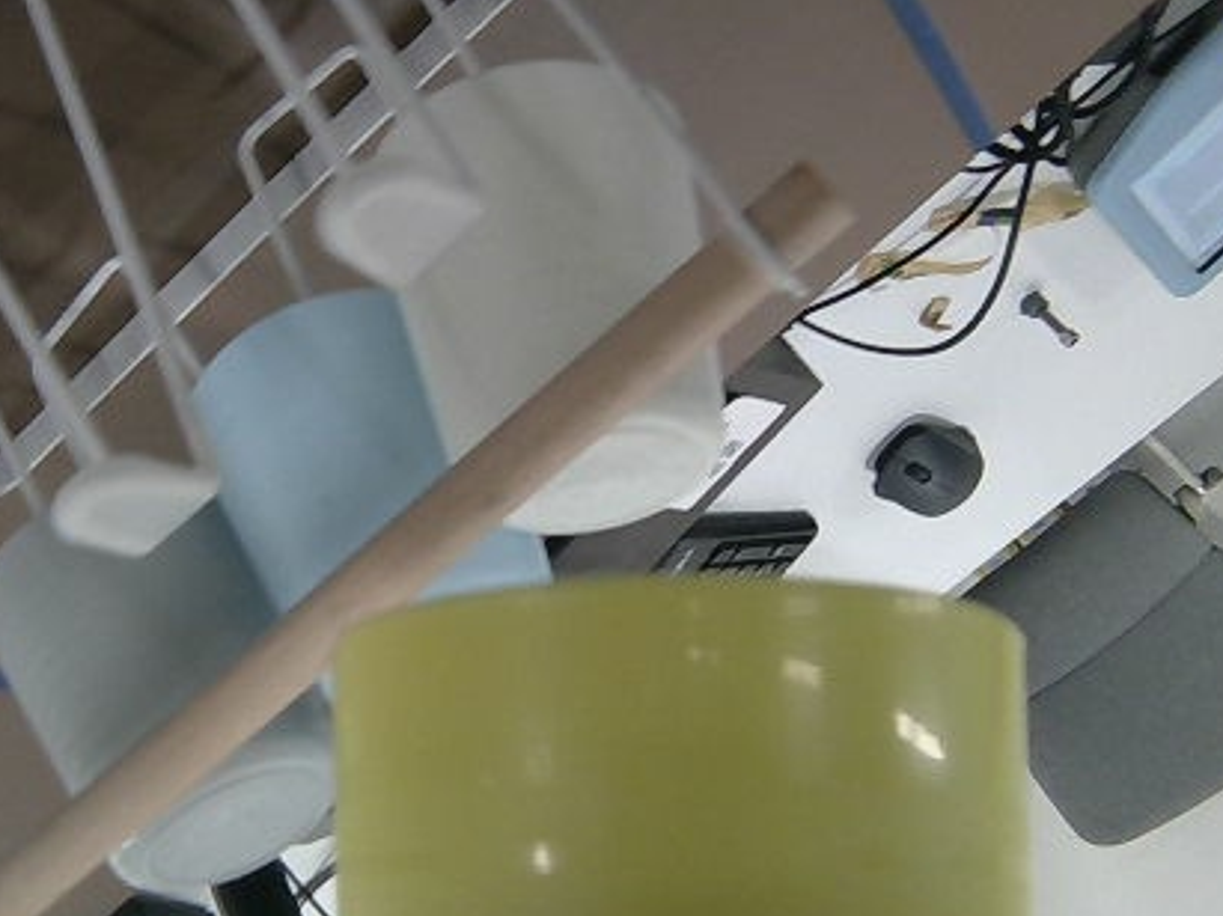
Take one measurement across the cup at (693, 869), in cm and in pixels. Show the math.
Real size ≈ 5.9 cm
Edges: (343, 869), (1025, 869)
Size in pixels = 1025 − 343 = 682 px
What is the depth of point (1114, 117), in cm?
74.7
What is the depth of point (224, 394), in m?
0.319
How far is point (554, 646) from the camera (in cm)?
10.6
